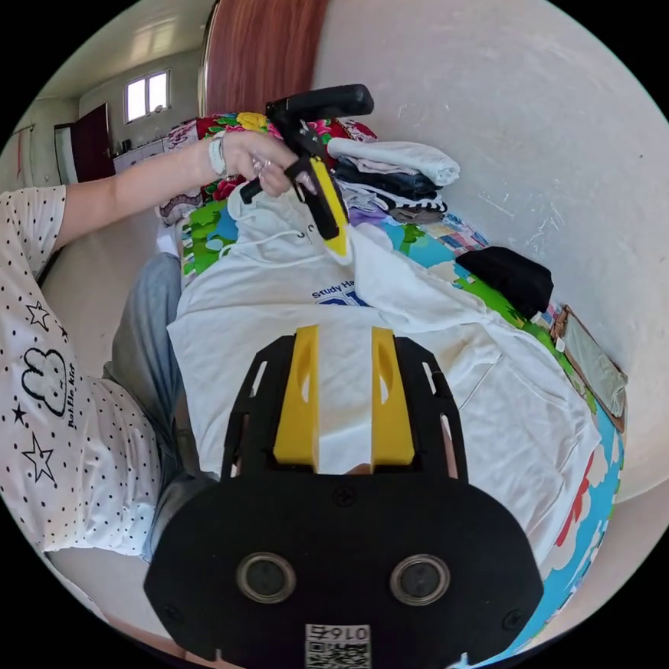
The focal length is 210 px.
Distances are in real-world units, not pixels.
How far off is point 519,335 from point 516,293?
0.456 feet

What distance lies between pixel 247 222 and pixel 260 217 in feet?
0.125

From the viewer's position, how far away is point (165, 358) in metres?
0.445

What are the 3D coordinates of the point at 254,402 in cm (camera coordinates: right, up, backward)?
(-3.0, -2.5, -7.5)

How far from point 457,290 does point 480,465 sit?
34.4cm

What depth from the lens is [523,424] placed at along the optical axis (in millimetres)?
257

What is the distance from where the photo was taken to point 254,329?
0.328m

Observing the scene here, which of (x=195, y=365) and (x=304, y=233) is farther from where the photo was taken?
(x=304, y=233)

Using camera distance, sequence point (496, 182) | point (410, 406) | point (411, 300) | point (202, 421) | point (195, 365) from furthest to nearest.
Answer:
point (496, 182), point (411, 300), point (195, 365), point (202, 421), point (410, 406)

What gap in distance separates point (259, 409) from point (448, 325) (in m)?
0.354

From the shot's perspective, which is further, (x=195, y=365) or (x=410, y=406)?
(x=195, y=365)

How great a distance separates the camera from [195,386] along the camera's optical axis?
27.0 cm

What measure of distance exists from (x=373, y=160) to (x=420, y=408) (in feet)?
2.602

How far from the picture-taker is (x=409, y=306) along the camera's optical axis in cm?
35.2

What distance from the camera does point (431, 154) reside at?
0.503 m

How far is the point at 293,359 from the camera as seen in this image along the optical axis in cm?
9.3

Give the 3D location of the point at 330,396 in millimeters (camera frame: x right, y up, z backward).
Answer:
(-5, -76, -259)

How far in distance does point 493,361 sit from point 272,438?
0.411 metres

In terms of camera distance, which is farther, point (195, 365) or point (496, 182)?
point (496, 182)

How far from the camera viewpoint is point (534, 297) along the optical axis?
0.404 m

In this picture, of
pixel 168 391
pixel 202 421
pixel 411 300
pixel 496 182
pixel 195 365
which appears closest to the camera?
pixel 202 421

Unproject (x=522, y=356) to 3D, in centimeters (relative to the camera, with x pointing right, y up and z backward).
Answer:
(39.1, -4.9, -34.3)

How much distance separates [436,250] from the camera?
0.585 metres
